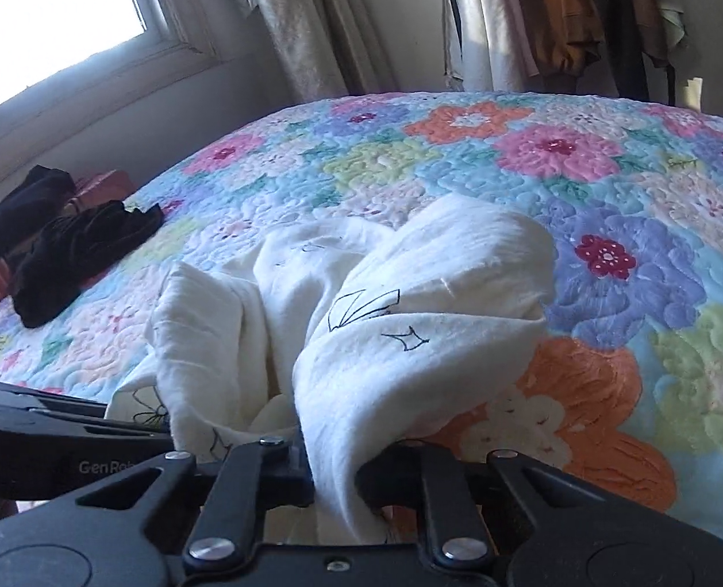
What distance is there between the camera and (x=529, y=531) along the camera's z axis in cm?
5.9

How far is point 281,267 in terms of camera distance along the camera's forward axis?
0.20 m

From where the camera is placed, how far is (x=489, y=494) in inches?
3.15

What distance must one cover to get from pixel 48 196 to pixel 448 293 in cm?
82.9

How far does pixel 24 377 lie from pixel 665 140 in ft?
2.64

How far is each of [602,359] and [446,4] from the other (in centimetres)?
114.2

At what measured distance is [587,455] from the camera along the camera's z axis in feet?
0.58

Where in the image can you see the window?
(14, 17)

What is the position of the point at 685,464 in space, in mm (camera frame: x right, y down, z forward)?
(164, 80, 156)

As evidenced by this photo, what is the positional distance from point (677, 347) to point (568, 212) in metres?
0.16

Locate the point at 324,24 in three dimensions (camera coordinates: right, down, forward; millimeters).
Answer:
(-98, -821, 1114)

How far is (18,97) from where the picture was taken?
2.477 feet

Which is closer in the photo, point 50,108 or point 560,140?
point 560,140

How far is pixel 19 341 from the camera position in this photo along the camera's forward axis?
1.377 feet

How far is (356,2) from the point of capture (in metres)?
1.18

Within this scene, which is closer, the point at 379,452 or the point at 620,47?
the point at 379,452

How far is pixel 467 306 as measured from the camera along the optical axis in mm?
124

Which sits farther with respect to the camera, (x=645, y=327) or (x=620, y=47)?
(x=620, y=47)
